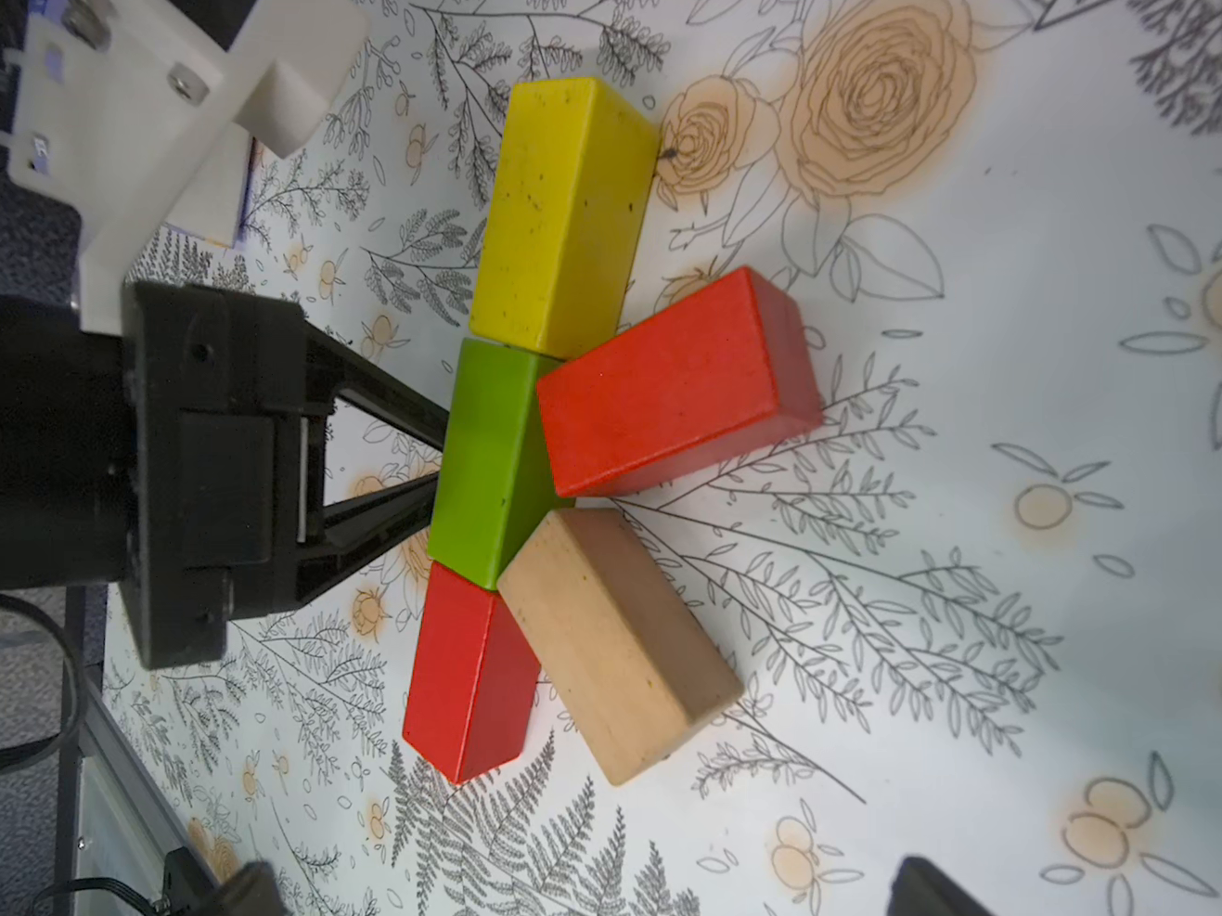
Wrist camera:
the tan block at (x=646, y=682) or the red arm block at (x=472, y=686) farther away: the red arm block
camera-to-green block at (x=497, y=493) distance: 7 inches
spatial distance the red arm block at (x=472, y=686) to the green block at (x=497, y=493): 2 inches
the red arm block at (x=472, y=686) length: 2 inches
